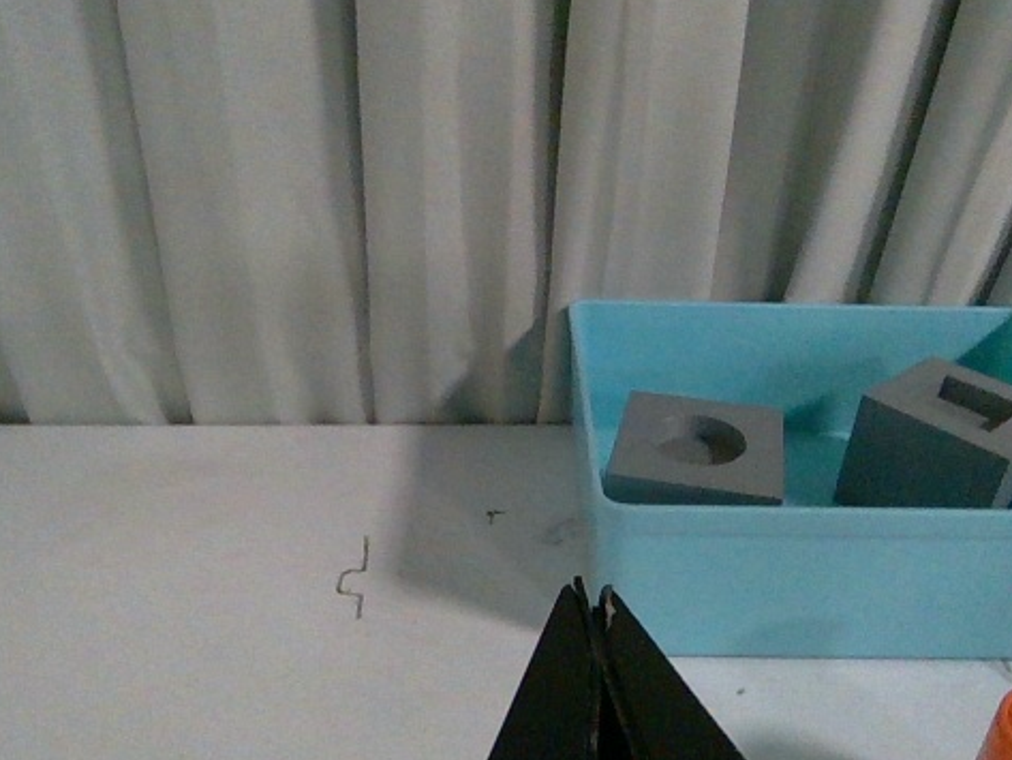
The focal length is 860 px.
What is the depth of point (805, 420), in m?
0.63
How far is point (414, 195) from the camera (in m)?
0.53
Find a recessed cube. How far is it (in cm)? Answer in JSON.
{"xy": [681, 448], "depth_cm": 48.2}
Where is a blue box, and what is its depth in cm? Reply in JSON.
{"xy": [824, 598], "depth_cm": 41.8}
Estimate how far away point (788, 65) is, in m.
0.52
